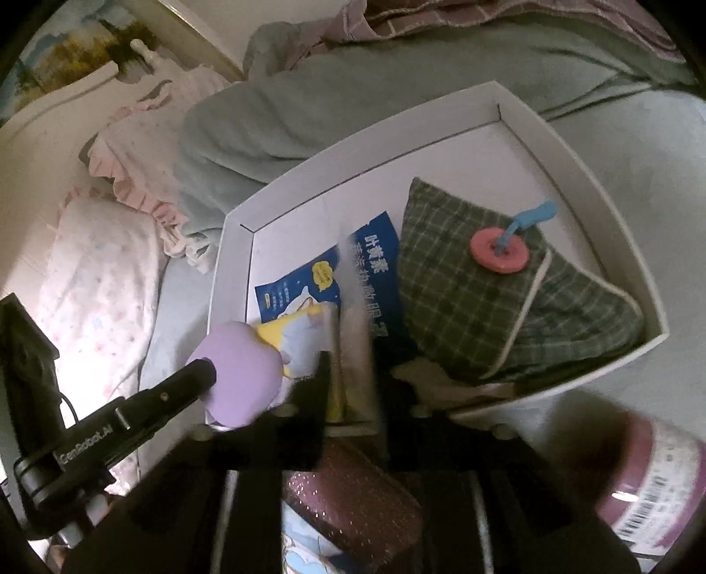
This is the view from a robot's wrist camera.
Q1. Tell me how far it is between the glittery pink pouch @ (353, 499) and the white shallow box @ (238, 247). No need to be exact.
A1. 228 millimeters

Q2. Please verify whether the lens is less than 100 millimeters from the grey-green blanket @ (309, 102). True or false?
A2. false

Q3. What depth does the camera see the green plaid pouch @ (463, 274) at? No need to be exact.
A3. 98 millimeters

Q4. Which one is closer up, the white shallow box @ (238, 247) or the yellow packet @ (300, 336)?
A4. the yellow packet

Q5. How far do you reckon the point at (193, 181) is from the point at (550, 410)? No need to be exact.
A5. 379 millimeters

